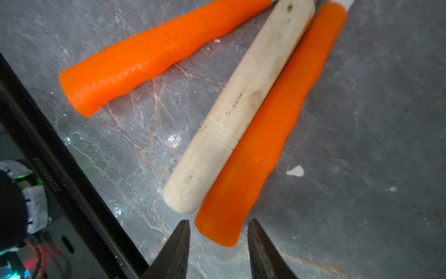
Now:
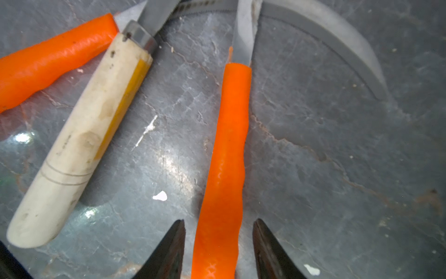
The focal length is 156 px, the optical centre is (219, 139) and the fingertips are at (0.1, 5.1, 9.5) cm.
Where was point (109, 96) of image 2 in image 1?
[281, 53]
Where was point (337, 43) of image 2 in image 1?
out of view
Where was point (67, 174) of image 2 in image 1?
[232, 136]
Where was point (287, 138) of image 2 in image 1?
out of view
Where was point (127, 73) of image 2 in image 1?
[298, 29]
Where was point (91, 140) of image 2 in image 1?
[257, 100]
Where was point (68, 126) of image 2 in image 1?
[239, 84]
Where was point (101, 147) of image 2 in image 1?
[257, 111]
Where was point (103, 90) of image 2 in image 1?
[277, 46]
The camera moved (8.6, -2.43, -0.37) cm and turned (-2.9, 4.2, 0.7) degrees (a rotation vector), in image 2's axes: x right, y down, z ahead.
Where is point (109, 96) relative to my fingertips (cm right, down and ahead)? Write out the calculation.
Same point in image 1: (281, 53)
Lens distortion: small
Corrected for the turn = (281, 53) rotated by (2.9, -4.2, -0.7) degrees = (269, 44)
Shift in x = 269 - 109 = 160 px
Pixels from centre = 269 - 219 = 50 px
Depth = (focal length * move right - pixels from centre * move ahead) / shift = (156 * 8.6 - 50 * (-0.37)) / 160 = (1341.6 - (-18.5)) / 160 = 1360.1 / 160 = 8.5 cm
Right of the camera ~ -5.9 cm
Down from the camera ~ -2.2 cm
Offset = (right, down, depth) - fingertips = (-5.9, -2.2, 8.5) - (0.1, 5.1, 9.5) = (-6.0, -7.3, -1.0) cm
Between the fingers? no
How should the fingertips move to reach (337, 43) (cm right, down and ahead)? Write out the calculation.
Same point in image 1: out of view, so can't triangulate
Estimated depth ~ 9.0 cm
Right of the camera ~ 6.9 cm
Down from the camera ~ -5.1 cm
Offset = (right, down, depth) - fingertips = (6.9, -5.1, 9.0) - (0.1, 5.1, 9.5) = (6.8, -10.2, -0.5) cm
Between the fingers? no
